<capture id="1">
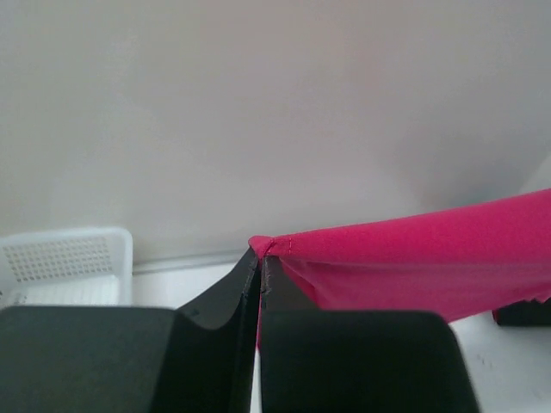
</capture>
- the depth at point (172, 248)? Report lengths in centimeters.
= 69
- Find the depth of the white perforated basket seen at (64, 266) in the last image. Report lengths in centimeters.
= 62
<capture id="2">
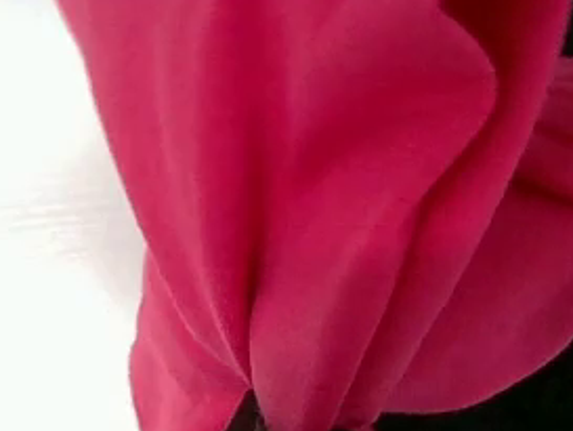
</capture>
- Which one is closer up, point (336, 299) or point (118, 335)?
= point (336, 299)
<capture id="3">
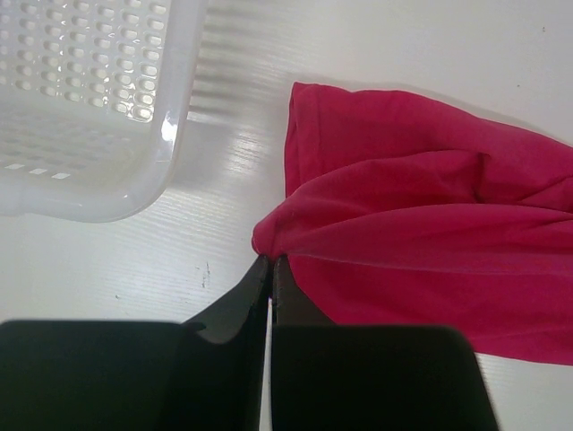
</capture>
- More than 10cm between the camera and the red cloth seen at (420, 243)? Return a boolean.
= true
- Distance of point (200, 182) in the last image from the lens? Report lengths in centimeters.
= 25
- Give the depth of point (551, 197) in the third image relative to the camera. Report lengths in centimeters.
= 24
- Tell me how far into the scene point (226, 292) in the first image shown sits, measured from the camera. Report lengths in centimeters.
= 9
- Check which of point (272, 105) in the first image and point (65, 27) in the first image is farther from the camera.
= point (272, 105) in the first image
